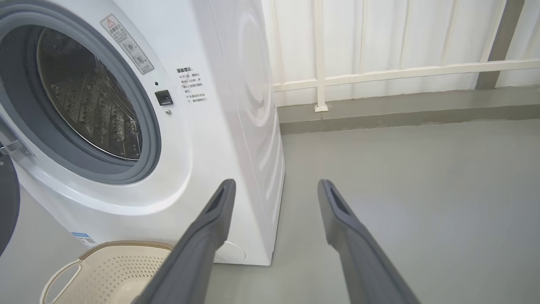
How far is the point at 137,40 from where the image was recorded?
0.266 meters

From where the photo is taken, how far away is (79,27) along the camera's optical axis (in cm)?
26.5

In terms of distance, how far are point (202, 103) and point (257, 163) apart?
19.2 cm

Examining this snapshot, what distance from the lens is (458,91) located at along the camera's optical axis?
1.020 metres

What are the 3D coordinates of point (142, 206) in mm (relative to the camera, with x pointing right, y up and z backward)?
(-296, -124, -463)

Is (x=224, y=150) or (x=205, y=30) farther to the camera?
(x=224, y=150)

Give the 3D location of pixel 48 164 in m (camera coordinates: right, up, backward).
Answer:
(-0.499, -0.029, -0.431)

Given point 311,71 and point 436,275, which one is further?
point 311,71

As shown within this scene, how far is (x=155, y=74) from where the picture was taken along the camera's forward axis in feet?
0.954

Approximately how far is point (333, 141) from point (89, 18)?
90.3 centimetres

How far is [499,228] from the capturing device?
1.591ft

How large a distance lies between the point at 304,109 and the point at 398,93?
0.498 m

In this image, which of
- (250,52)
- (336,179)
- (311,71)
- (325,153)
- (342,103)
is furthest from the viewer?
(342,103)

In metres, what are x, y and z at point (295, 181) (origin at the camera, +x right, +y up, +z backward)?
(0.091, -0.114, -0.783)

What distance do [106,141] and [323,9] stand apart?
37.21 inches

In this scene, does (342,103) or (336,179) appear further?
(342,103)

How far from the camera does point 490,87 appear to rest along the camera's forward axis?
3.255 feet

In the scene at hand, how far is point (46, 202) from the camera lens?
19.22 inches

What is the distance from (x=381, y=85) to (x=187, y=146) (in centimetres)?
108.3

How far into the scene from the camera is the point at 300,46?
95.2 cm

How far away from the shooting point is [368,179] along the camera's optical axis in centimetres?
72.3

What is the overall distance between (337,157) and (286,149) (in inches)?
9.54

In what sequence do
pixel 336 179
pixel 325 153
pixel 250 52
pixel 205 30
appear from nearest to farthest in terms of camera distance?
pixel 205 30
pixel 250 52
pixel 336 179
pixel 325 153
